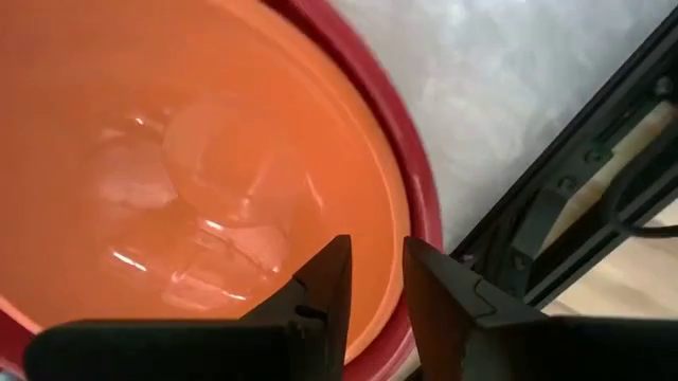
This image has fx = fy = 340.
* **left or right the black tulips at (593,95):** Black tulips not visible.
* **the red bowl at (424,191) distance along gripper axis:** 3.2 cm.
